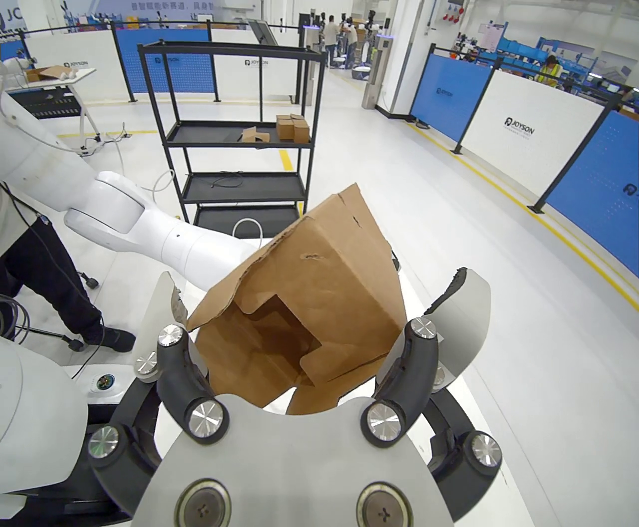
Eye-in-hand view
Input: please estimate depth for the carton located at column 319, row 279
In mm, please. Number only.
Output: 108
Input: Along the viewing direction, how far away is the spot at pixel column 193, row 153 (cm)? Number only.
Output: 231.0
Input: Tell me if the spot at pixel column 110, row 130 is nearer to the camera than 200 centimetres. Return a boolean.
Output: false
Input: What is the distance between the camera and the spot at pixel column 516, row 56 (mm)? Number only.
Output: 3182
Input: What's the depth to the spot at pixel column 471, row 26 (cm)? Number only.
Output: 356.1
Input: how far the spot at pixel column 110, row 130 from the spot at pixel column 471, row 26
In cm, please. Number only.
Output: 555.4
